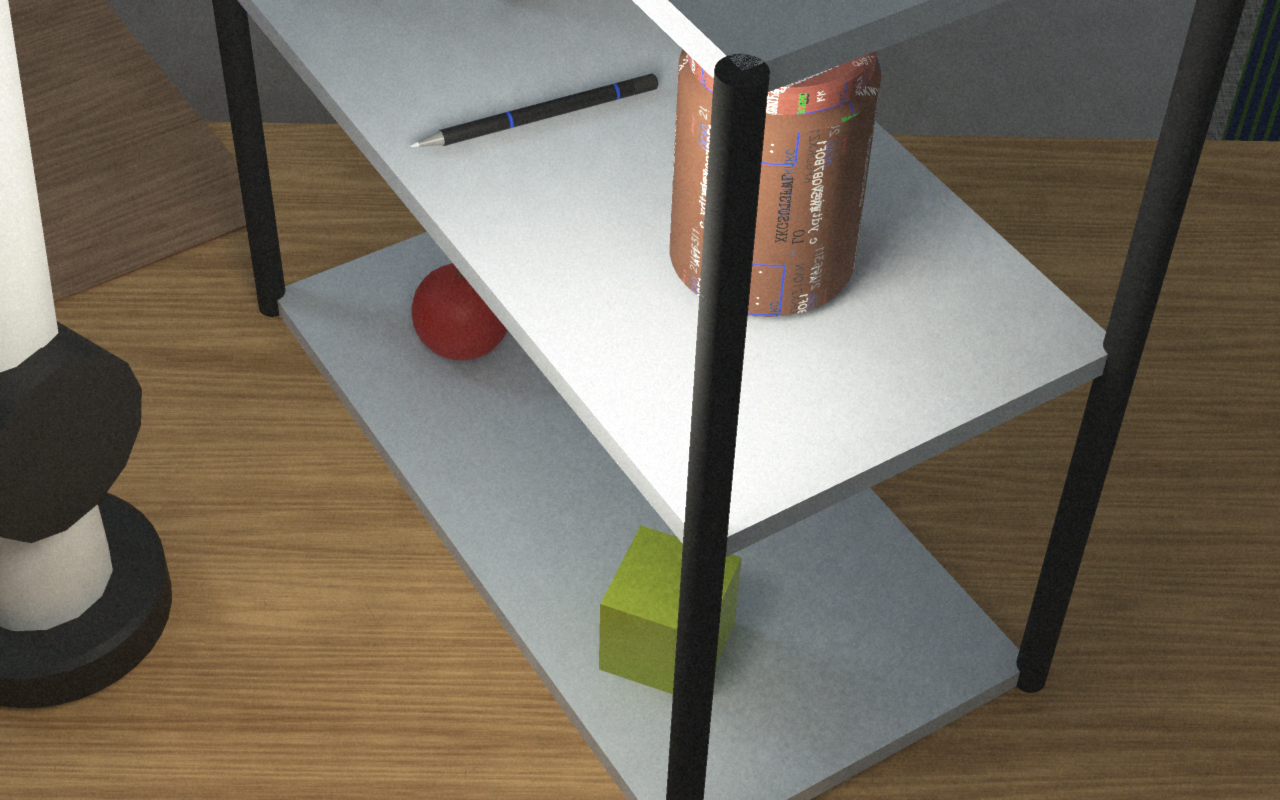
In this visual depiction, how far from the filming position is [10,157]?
0.906 metres

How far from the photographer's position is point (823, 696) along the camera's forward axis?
1111 millimetres

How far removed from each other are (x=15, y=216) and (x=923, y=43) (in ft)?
3.465

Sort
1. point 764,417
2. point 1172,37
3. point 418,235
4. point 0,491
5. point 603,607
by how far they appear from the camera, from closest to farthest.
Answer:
point 764,417, point 0,491, point 603,607, point 418,235, point 1172,37

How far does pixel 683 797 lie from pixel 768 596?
200mm

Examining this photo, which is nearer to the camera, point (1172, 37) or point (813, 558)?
point (813, 558)

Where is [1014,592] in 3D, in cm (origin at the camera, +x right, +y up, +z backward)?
(21.8, -11.2, -118.2)

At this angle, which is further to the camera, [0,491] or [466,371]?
[466,371]

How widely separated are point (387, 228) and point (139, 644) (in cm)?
38.0

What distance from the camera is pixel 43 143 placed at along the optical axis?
56.38 inches

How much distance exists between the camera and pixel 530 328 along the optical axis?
94.6cm

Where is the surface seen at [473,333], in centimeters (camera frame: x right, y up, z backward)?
(-10.2, 4.1, -124.4)

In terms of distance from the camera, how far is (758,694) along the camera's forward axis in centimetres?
111.1

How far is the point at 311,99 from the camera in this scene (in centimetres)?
184.8

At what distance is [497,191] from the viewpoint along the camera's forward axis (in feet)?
3.318

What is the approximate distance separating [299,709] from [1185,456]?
1.842 feet

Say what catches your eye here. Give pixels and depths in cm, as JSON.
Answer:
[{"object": "cube", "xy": [653, 610], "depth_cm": 107.5}]

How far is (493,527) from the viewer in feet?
3.896
